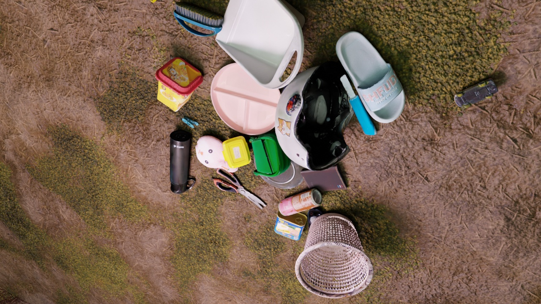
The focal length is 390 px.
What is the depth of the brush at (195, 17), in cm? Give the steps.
Opposite edges: (173, 12), (221, 30)
Real size across the line of sight: about 13.8 cm
Apparent size = sqrt((221 - 173)^2 + (30 - 12)^2) = 51 px
Depth = focal length * real size / apparent size = 390 * 13.8 / 51 = 105.5 cm
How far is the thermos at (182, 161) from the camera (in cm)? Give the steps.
Opposite edges: (178, 129), (183, 192)
Real size across the line of sight: about 22.3 cm
Apparent size = sqrt((183 - 178)^2 + (192 - 129)^2) = 63 px
Depth = focal length * real size / apparent size = 390 * 22.3 / 63 = 138.0 cm
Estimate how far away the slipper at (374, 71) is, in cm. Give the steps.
Opposite edges: (347, 32), (395, 119)
Real size across the line of sight: about 24.2 cm
Apparent size = sqrt((395 - 347)^2 + (119 - 32)^2) = 99 px
Depth = focal length * real size / apparent size = 390 * 24.2 / 99 = 95.3 cm
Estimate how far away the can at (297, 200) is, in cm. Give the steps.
Opposite edges: (279, 210), (321, 195)
Real size across the line of sight: about 14.7 cm
Apparent size = sqrt((321 - 279)^2 + (210 - 195)^2) = 45 px
Depth = focal length * real size / apparent size = 390 * 14.7 / 45 = 127.4 cm
